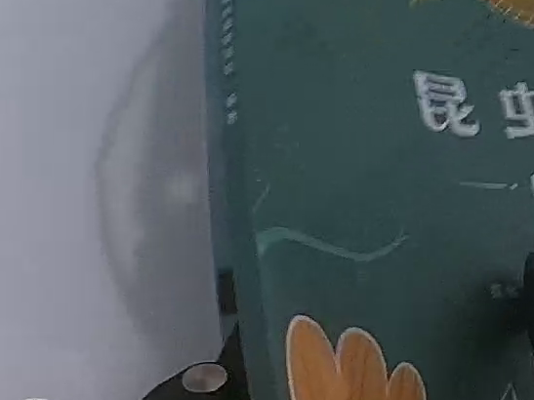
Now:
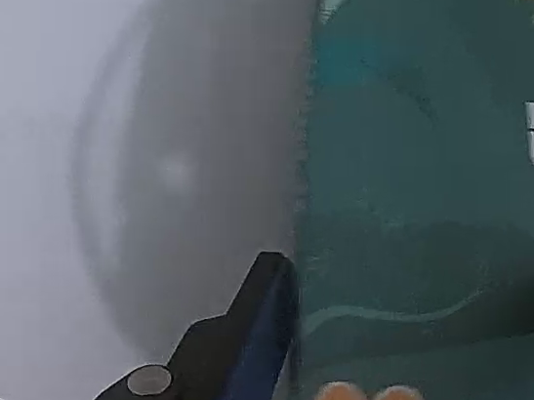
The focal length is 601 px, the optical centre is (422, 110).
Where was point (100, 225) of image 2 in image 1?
[54, 269]
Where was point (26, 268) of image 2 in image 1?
out of view
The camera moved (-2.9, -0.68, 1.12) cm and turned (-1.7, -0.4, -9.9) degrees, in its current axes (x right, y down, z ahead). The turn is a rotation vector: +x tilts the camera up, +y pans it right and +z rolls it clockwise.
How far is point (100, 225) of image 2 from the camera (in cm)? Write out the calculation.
In image 1: (54, 269)
Lens distortion: too large to triangulate
Depth ≈ 13.8 cm
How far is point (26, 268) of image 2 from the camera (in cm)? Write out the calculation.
In image 1: out of view, so can't triangulate
Depth ≈ 12.7 cm
